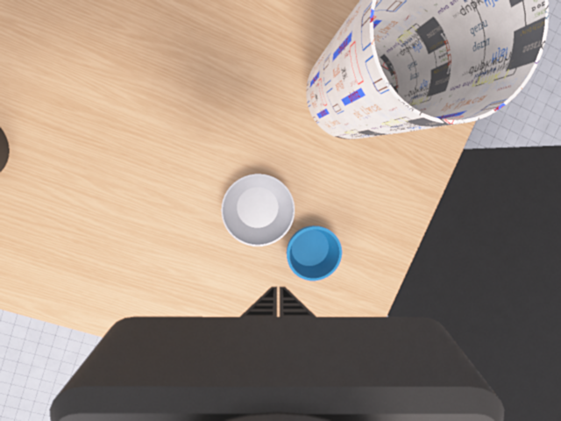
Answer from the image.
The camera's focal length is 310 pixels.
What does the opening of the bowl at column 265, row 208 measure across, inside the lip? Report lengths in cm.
9 centimeters
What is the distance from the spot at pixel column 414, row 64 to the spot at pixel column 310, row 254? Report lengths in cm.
28 centimeters
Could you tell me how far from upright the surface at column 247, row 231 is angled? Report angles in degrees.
41°
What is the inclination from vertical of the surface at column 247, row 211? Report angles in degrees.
90°
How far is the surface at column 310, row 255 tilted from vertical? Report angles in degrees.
90°
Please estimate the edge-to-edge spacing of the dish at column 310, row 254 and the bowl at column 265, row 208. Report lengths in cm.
1 centimeter
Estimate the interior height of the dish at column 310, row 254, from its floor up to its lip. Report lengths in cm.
3 centimeters
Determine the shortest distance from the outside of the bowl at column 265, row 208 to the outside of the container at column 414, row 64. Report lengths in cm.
9 centimeters
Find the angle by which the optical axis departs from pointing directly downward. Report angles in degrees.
12°
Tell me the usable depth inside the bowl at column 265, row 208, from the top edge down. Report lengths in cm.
3 centimeters
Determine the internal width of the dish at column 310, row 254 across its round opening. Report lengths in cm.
7 centimeters
